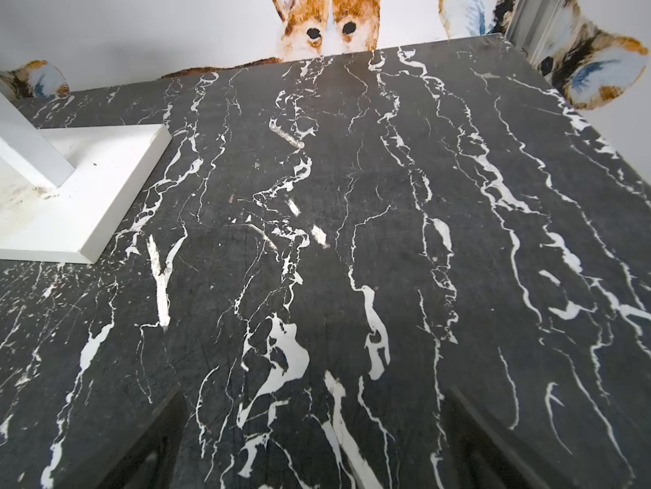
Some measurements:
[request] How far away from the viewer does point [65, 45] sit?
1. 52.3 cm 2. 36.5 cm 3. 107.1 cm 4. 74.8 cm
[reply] 2.
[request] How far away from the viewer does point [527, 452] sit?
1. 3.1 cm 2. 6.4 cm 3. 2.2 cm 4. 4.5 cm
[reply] 2.
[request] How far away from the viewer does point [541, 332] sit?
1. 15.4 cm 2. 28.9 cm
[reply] 1.
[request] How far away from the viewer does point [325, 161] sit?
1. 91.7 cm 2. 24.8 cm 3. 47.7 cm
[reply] 2.
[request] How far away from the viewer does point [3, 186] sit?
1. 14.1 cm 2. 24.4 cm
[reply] 2.
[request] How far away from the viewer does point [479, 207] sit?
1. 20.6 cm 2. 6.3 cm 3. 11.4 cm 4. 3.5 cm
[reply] 1.
